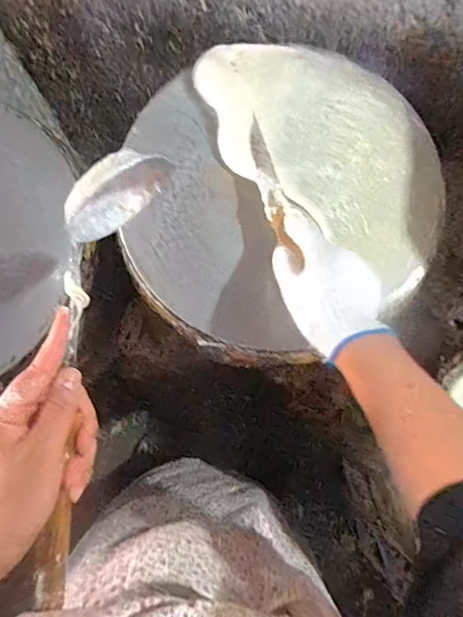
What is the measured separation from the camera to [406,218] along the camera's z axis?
54.0 centimetres

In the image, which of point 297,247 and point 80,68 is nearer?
point 297,247

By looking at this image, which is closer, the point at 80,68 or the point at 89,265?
the point at 89,265

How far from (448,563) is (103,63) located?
2.786 feet

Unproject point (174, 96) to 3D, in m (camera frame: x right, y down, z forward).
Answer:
(-0.072, -0.269, 0.573)

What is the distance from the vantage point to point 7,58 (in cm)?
76.5

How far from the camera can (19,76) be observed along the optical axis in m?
0.81

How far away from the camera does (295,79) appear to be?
0.57 metres

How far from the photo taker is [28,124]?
0.58 metres

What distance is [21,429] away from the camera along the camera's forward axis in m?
0.32

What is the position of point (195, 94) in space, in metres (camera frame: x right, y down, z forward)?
(-0.045, -0.269, 0.570)

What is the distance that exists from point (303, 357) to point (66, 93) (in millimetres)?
717

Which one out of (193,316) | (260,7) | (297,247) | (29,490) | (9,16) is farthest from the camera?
(9,16)

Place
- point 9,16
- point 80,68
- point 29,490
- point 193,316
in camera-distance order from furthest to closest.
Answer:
point 80,68 > point 9,16 > point 193,316 > point 29,490

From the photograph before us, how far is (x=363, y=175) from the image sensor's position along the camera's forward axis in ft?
1.80

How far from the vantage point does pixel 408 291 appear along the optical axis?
0.53m

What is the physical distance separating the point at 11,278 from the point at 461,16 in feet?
2.20

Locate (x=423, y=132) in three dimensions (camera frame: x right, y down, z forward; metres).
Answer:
(0.240, -0.220, 0.565)

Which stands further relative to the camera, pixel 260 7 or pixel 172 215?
pixel 260 7

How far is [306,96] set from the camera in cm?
56.7

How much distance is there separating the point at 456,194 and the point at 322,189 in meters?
0.41

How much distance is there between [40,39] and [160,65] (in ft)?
0.65

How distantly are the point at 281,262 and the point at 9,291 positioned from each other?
31.9 cm
